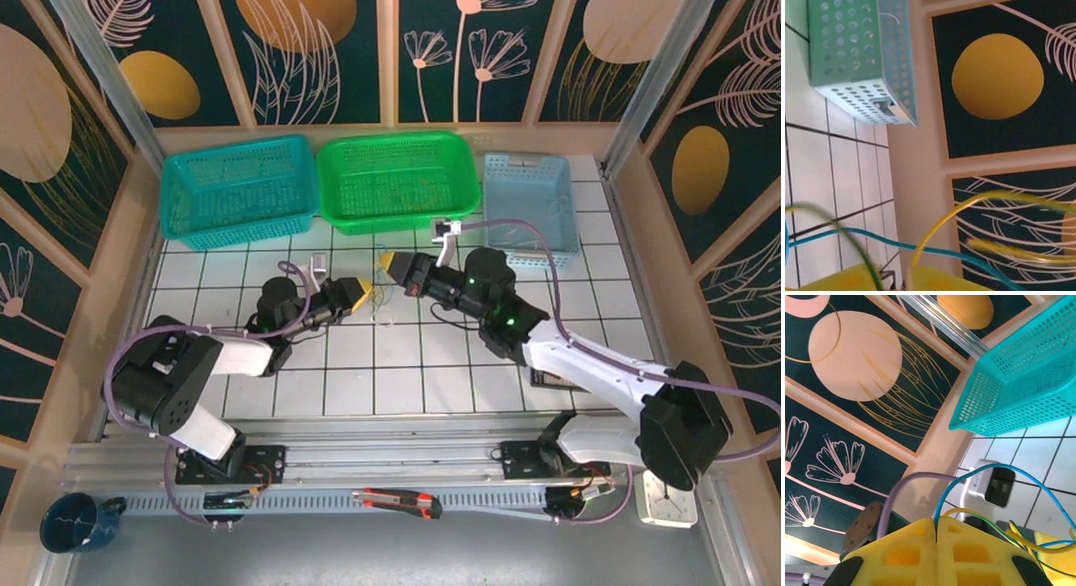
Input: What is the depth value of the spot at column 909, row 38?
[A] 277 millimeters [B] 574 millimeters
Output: B
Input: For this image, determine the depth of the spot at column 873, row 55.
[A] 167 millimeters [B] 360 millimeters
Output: B
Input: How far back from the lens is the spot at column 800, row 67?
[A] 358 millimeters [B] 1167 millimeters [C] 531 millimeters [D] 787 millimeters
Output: A
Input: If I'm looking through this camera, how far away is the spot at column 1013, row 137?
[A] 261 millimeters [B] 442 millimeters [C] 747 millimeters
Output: C
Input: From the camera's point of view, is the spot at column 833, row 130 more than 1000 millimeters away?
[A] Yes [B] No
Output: B
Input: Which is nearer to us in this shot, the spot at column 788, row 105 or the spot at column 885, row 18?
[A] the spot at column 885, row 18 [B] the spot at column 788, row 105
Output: B
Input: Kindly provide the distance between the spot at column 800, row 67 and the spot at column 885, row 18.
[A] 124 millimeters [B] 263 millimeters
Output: B
